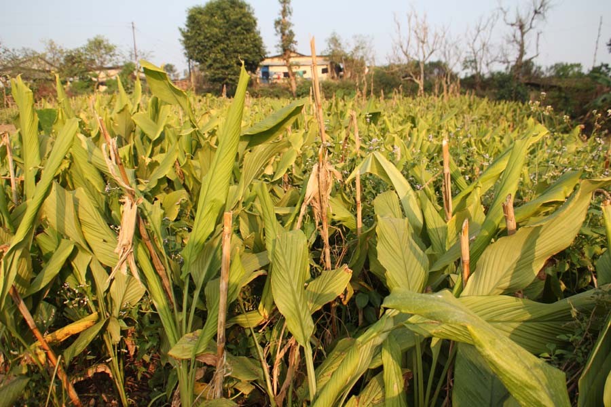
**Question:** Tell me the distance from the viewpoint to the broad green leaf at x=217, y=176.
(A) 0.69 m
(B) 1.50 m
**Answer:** B

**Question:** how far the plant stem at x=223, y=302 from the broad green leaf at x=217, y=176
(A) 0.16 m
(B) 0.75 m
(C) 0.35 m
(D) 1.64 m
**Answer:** C

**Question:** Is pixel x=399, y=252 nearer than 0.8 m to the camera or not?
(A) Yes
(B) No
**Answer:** B

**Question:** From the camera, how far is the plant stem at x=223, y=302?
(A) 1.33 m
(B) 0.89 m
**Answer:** A

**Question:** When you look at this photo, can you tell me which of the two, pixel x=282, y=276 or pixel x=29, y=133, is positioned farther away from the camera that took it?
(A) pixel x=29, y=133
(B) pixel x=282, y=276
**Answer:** A

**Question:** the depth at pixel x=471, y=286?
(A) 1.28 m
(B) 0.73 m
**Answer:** A

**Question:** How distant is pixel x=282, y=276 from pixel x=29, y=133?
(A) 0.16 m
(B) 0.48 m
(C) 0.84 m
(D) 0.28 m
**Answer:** C

